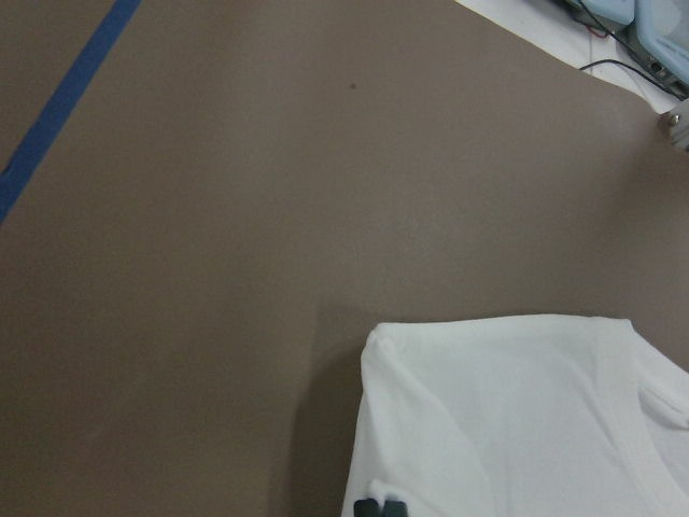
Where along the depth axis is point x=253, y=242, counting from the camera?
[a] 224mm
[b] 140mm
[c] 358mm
a
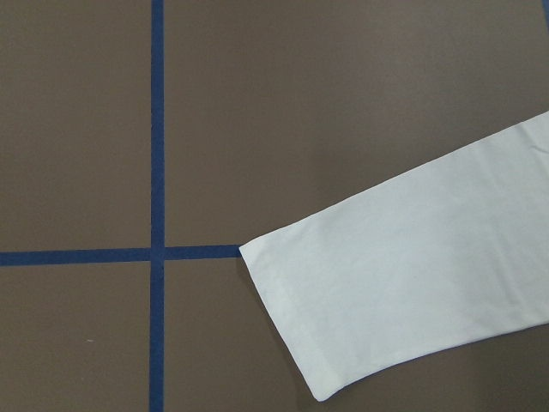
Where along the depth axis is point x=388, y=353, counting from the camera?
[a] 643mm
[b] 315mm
b
